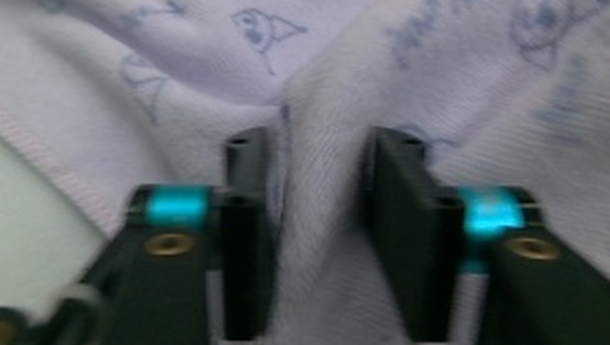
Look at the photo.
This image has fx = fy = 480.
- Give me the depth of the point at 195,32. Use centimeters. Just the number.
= 14.9
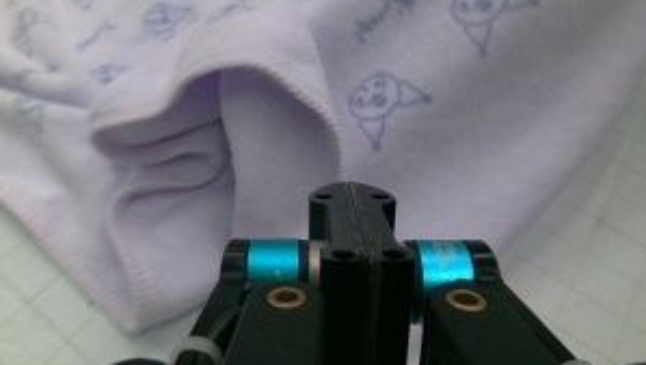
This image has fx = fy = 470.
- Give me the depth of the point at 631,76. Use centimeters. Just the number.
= 21.7
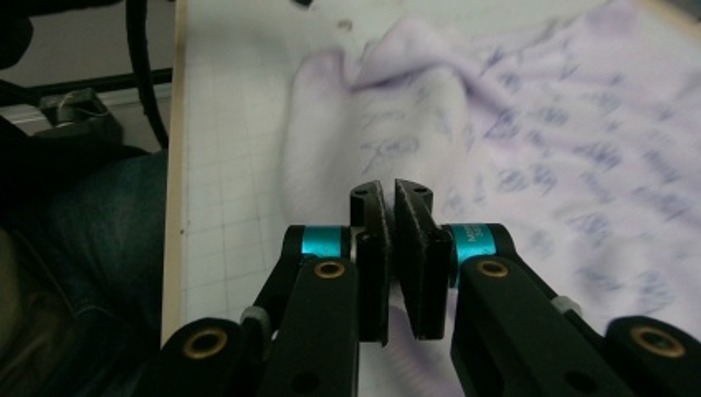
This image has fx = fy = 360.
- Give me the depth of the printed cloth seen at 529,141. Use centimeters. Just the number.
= 27.7
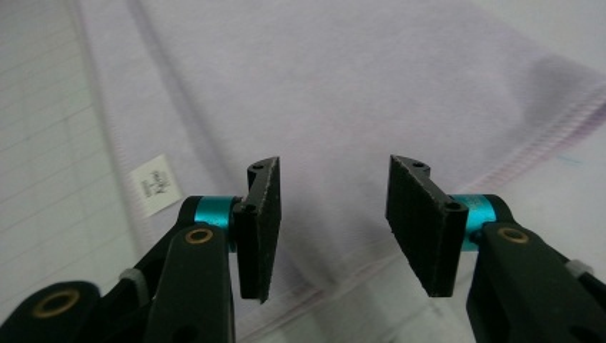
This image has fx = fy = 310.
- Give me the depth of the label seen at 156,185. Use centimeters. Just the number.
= 15.7
